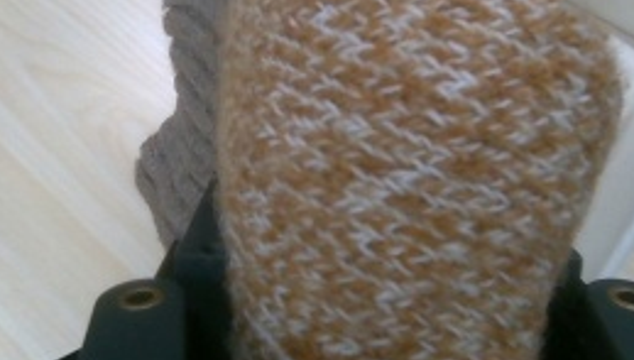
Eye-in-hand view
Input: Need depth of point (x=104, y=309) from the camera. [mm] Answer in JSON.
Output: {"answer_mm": 69}
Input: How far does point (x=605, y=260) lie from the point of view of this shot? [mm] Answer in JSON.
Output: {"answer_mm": 249}
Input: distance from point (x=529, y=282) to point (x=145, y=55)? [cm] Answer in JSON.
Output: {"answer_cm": 37.1}
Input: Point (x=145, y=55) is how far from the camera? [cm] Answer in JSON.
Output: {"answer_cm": 38.9}
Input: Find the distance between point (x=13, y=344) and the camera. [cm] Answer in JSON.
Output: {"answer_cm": 33.6}
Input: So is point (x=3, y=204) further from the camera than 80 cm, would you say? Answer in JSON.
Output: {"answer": false}
